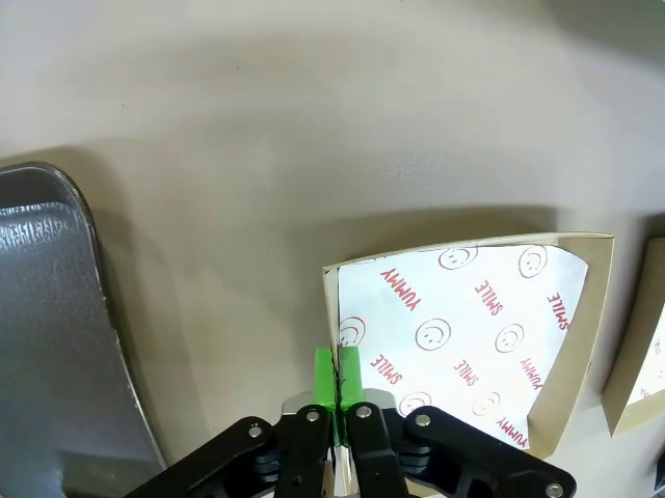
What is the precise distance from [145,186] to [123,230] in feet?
0.076

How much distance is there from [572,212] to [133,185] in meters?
0.204

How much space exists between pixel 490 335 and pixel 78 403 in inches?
9.09

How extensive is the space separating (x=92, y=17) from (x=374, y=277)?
17.0 centimetres

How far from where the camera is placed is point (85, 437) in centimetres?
18.0

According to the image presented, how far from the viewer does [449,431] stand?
0.088 meters

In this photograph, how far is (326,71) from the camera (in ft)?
0.441

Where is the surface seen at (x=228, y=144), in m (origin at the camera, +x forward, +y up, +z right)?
(0.140, 0.043, -0.041)

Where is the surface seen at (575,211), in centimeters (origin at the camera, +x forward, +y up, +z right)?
(16.1, 2.2, 12.2)

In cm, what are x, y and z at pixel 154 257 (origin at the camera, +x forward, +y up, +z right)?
(15.2, -0.2, -7.8)

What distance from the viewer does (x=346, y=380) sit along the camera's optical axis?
0.119 m

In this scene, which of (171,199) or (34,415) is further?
(34,415)

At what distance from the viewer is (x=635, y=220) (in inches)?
6.55

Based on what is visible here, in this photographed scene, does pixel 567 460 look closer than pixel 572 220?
No

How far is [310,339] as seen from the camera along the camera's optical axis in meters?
0.170

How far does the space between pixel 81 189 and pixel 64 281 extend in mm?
47

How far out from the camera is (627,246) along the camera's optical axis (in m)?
0.171

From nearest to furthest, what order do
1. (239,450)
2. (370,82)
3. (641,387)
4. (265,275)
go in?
1. (239,450)
2. (370,82)
3. (265,275)
4. (641,387)

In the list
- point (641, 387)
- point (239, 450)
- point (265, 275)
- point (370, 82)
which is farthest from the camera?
point (641, 387)

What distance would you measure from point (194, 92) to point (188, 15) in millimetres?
34

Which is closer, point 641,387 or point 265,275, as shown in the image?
point 265,275

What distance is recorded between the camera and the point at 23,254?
143 mm

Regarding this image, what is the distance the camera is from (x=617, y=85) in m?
0.142
